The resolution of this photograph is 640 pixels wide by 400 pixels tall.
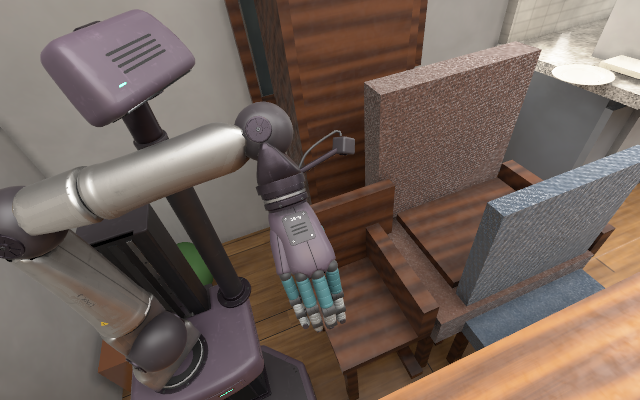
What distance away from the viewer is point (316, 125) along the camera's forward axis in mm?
1359

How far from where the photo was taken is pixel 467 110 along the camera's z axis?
3.960ft

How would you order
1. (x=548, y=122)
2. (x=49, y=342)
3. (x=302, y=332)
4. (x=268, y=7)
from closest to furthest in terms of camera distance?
1. (x=268, y=7)
2. (x=49, y=342)
3. (x=302, y=332)
4. (x=548, y=122)

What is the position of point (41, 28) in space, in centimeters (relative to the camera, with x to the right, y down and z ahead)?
(-108.7, -66.9, 123.0)

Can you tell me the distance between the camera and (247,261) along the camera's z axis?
212.1 cm

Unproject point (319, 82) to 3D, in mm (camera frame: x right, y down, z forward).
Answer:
(-2, -464, 1243)

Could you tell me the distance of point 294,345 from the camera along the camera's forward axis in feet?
5.508

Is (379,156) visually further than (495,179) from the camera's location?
No

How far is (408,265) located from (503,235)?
37.1 centimetres

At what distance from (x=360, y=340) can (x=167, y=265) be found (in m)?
0.810

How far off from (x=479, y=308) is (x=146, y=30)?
1248 millimetres

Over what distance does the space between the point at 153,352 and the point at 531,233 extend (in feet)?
3.382

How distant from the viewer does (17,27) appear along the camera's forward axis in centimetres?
120.4

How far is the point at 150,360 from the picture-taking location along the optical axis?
0.598m

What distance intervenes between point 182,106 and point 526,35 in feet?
6.987

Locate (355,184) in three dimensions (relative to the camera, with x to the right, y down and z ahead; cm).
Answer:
(18.8, -8.2, 166.6)

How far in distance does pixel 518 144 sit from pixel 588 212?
4.447ft

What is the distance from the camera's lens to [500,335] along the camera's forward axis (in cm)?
112.9

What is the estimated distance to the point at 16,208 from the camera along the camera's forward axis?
38.5 centimetres

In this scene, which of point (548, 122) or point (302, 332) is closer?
point (302, 332)

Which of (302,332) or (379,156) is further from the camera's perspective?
(302,332)

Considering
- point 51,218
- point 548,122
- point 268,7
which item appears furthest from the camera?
point 548,122

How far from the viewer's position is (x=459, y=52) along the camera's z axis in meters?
1.987
